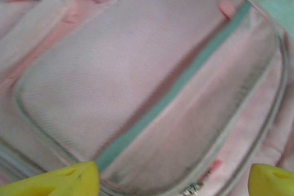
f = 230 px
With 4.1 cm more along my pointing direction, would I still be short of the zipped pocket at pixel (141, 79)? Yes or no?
yes
